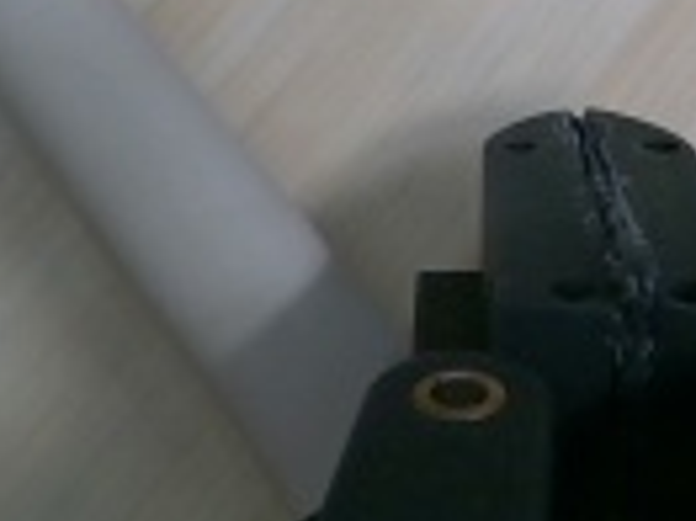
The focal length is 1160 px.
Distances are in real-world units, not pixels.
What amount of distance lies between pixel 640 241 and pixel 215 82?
0.049 metres

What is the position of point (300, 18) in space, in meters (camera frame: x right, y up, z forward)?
(-0.005, 0.024, 0.115)

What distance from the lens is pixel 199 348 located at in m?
0.107

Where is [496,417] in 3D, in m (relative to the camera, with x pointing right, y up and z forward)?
(0.009, -0.009, 0.070)

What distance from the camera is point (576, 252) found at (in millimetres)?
81

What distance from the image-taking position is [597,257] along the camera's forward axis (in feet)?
0.264

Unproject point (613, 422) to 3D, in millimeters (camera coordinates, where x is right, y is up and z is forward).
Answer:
(18, -11, 78)

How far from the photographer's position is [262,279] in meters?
0.106

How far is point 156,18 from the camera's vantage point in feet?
0.372

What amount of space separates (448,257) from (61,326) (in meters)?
0.036

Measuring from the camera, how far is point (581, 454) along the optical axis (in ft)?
0.259

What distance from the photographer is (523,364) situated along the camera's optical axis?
7.7 cm

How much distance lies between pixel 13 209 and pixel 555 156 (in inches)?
2.01

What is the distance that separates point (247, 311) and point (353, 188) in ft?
0.056

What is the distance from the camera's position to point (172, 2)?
0.114m

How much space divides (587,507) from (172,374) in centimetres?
4.5

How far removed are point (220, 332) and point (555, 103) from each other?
4.1 centimetres

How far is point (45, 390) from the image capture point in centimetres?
10.9
